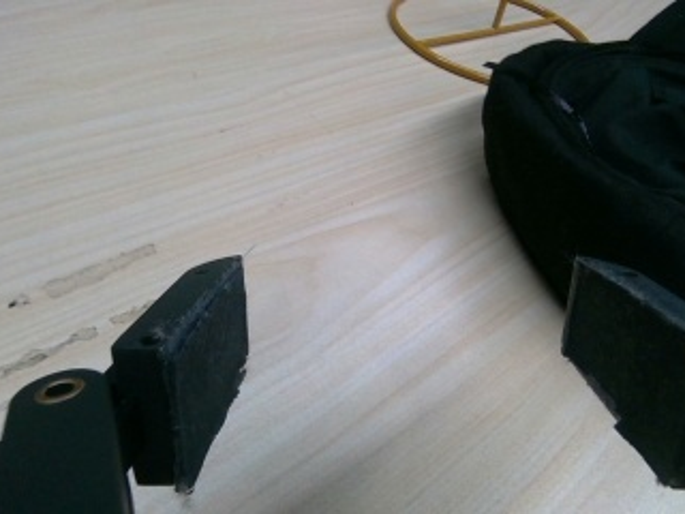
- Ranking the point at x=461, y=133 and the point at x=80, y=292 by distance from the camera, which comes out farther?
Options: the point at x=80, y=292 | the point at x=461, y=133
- the point at x=461, y=133
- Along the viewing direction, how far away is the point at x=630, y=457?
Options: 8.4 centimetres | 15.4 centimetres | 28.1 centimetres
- 15.4 centimetres
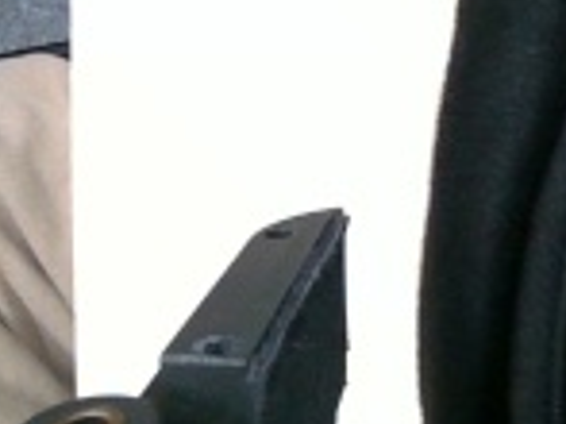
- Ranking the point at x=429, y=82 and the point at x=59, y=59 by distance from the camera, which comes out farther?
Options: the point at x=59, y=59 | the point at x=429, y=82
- the point at x=59, y=59
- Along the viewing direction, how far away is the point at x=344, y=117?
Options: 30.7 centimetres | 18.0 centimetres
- 18.0 centimetres
